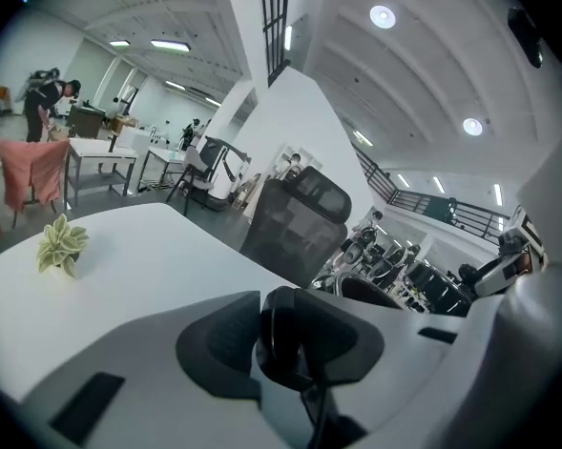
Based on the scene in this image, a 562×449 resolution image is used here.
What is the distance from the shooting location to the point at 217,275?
33.2 centimetres

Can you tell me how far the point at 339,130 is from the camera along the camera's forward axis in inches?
120.95

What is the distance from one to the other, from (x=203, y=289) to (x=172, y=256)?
0.354ft

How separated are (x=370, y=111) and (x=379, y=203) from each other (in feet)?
13.190

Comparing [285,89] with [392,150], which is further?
[392,150]

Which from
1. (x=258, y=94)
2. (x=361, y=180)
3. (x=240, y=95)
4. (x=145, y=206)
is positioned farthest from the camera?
(x=361, y=180)

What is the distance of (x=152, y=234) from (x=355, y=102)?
25.403 feet

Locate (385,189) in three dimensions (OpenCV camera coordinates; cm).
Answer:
(423.2, -139.0, 509.1)

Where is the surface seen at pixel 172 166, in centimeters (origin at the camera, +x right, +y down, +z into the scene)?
(-166.6, -88.5, 178.9)

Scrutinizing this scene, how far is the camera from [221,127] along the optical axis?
2218mm

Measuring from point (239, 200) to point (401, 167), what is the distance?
8.388m

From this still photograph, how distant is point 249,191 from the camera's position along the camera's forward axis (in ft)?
9.801

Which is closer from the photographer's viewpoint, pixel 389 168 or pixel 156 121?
pixel 156 121

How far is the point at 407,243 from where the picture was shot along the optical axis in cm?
513.2

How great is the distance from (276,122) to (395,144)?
6158 millimetres

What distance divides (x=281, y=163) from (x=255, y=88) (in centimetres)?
174.4

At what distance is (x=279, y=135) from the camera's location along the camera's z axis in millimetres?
3051

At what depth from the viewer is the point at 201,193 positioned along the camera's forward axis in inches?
81.99

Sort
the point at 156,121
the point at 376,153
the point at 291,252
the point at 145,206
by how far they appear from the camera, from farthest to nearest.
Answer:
the point at 376,153 → the point at 156,121 → the point at 291,252 → the point at 145,206

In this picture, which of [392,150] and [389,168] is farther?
[389,168]

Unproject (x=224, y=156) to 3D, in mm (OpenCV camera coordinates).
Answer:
(-855, -1034, 1981)

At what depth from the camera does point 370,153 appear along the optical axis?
7159 millimetres

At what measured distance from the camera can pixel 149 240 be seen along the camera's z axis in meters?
0.268
